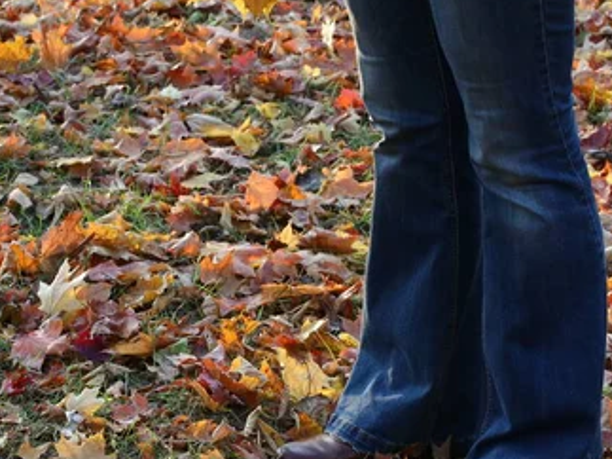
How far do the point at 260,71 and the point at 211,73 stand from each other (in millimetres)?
180

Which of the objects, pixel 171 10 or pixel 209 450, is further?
pixel 171 10

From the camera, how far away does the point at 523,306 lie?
4591 millimetres

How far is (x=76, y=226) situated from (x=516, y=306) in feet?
9.16

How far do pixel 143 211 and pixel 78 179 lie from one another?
20.0 inches

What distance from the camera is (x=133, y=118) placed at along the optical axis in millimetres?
9256

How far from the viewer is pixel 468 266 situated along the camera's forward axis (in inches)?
198

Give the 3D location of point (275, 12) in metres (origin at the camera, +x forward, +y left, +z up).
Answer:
(11.36, 0.12, 0.89)

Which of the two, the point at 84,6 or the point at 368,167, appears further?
the point at 84,6

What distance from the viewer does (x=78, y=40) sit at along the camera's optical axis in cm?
1046

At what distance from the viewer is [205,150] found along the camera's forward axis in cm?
865

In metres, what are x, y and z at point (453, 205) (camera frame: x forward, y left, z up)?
(4.90, -0.26, 0.04)

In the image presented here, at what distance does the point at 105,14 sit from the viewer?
1112 centimetres

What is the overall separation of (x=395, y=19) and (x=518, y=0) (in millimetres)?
484

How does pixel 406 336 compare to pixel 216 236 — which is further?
pixel 216 236

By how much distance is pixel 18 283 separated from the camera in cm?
703

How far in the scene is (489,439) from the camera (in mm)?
4888

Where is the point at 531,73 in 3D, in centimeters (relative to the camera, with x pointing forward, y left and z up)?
(428, -35, 24)

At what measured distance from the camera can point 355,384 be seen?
5.39 meters

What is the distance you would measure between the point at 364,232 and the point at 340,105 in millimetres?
1665

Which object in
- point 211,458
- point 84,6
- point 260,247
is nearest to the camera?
point 211,458

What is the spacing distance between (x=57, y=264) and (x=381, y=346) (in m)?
2.04

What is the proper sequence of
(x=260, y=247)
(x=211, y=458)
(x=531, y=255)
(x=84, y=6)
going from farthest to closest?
(x=84, y=6)
(x=260, y=247)
(x=211, y=458)
(x=531, y=255)
